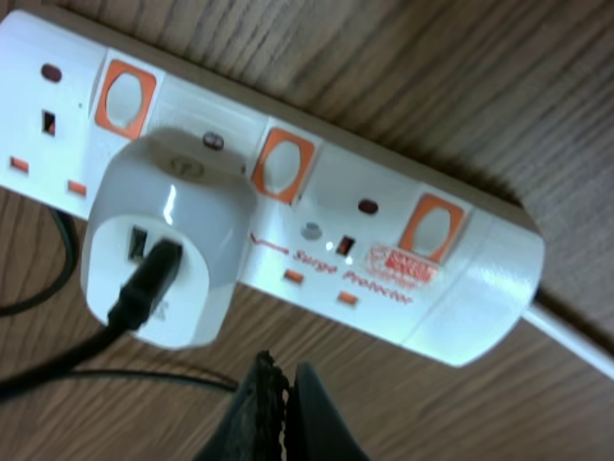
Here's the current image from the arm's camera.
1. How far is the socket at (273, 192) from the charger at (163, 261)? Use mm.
46mm
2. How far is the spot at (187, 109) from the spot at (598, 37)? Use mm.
127mm
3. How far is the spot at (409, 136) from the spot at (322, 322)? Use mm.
101mm
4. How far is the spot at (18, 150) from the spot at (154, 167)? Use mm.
71mm
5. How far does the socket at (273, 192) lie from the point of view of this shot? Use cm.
13.8cm
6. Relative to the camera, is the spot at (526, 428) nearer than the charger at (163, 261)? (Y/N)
N
